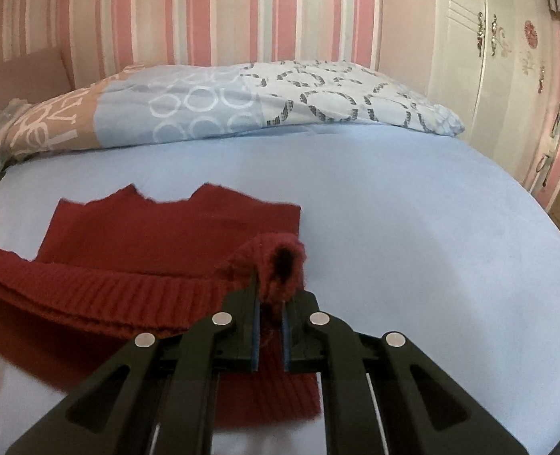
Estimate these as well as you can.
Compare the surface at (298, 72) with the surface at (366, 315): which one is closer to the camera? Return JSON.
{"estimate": "surface at (366, 315)"}
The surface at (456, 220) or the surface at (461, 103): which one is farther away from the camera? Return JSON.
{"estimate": "surface at (461, 103)"}
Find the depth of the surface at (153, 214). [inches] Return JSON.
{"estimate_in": 13.3}
